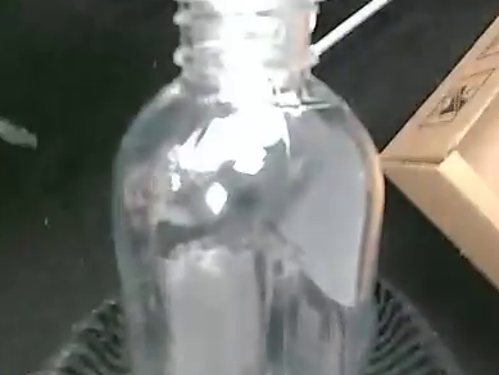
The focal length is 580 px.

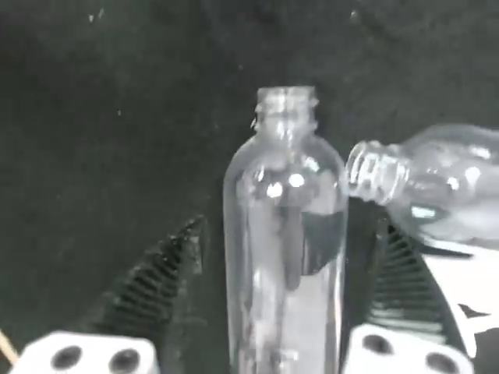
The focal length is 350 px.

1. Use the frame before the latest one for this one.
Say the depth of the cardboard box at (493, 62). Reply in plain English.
It's 187 millimeters away.
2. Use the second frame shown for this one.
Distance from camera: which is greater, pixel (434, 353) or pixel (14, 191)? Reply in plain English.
The more distant is pixel (14, 191).
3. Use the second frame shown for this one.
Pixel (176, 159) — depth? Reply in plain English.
Somewhere near 139 millimeters.
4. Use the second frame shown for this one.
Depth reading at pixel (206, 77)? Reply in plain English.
It's 131 millimeters away.
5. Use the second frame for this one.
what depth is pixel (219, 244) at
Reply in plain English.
Roughly 148 millimeters from the viewpoint.
